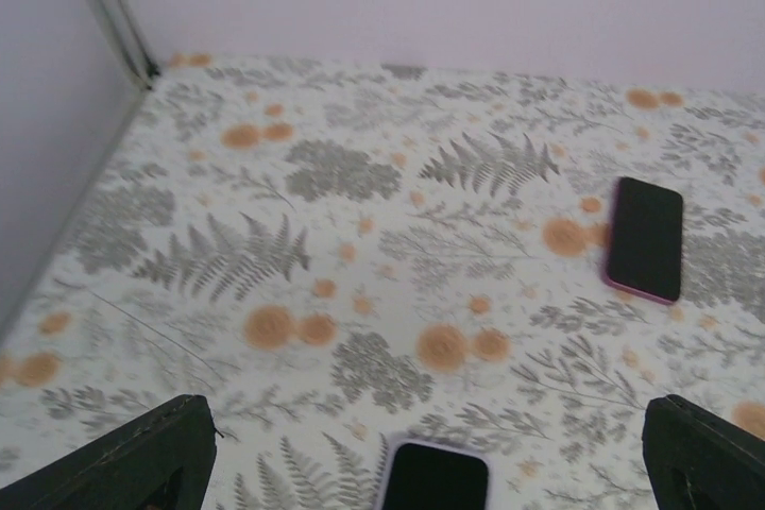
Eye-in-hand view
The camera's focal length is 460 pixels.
**Question:** Which thirds line could the phone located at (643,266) reach without crossing the centre of the frame: left or right?
**Answer:** right

**Question:** Looking at a transparency of this image from its reverse side, is the phone to the left or right?
**Answer:** left

